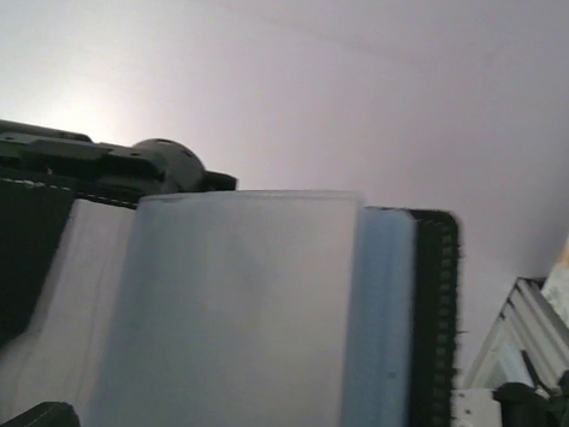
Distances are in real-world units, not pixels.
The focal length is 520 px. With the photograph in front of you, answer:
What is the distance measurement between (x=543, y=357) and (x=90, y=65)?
0.756 meters

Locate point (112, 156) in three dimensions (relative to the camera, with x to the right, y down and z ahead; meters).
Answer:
(-0.059, -0.019, 0.185)

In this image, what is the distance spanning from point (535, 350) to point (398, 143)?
369 mm

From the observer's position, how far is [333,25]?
0.688 meters

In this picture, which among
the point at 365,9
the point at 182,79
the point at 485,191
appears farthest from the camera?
the point at 485,191

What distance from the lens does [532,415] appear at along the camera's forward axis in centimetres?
53.6

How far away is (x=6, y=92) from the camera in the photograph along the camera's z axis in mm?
744

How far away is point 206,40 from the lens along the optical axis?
2.307ft

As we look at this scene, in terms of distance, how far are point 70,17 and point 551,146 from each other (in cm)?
68.8

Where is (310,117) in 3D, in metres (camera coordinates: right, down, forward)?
(0.039, -0.136, 0.740)

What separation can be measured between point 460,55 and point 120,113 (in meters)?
0.476

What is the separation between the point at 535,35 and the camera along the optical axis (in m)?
0.676

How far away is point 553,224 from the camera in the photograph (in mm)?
788

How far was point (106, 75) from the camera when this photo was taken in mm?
728

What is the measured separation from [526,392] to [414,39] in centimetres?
46.4

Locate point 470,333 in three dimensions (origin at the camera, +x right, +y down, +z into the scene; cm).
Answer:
(33.1, 21.3, 88.7)

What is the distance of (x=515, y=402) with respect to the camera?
54.1cm

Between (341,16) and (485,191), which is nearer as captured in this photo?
(341,16)

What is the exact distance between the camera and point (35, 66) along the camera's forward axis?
2.388 ft

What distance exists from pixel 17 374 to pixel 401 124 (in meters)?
0.670

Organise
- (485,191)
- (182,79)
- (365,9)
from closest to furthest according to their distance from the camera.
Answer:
(365,9) < (182,79) < (485,191)

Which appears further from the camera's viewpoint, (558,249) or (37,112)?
(558,249)
